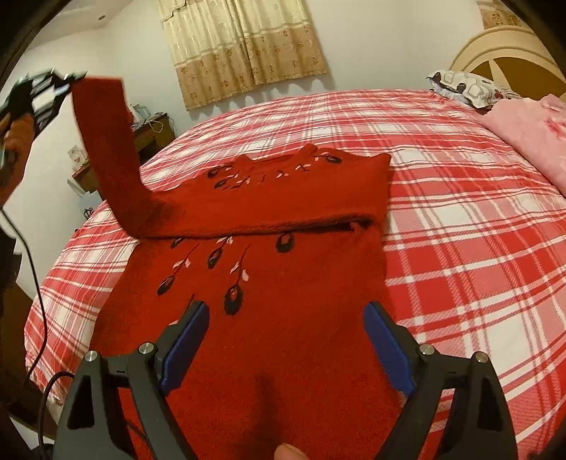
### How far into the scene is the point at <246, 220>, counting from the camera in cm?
25.6 centimetres

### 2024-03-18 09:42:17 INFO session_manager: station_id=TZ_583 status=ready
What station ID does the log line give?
The station ID in the log line is TZ_583.

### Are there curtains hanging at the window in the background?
Yes, light-coloured curtains hang at the window.

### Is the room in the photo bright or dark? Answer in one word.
Bright

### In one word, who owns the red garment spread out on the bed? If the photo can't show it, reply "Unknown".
Unknown

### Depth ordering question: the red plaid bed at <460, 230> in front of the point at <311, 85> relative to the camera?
yes

